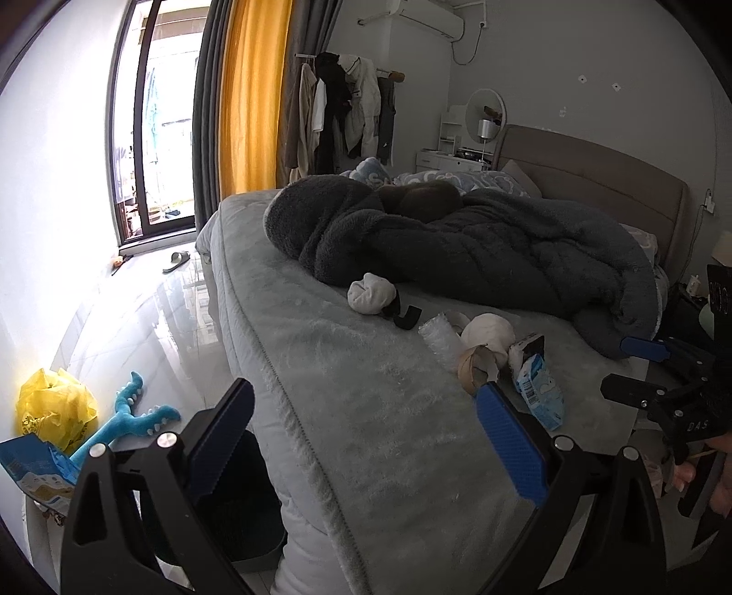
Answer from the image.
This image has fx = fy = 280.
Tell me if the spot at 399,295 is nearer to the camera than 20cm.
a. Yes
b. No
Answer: b.
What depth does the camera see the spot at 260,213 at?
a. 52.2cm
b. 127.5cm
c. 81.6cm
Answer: c.
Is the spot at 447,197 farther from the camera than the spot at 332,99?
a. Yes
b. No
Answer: b.
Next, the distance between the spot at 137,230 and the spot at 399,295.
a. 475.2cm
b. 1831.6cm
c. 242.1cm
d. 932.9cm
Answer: c.
